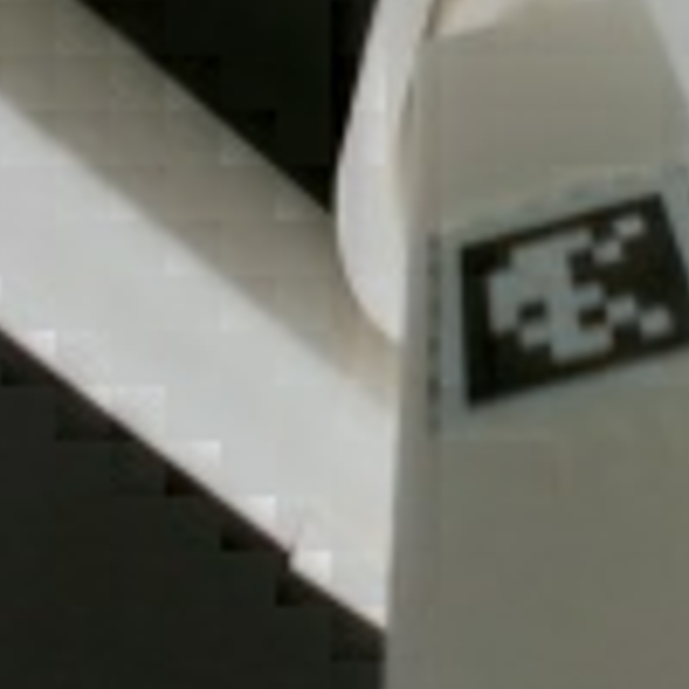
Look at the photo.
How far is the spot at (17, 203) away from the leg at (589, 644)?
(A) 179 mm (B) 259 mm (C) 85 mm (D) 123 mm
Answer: D
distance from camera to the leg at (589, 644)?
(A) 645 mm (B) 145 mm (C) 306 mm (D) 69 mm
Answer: D
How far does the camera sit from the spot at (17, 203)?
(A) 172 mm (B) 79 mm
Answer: A
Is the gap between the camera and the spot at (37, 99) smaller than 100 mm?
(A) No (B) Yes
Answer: A
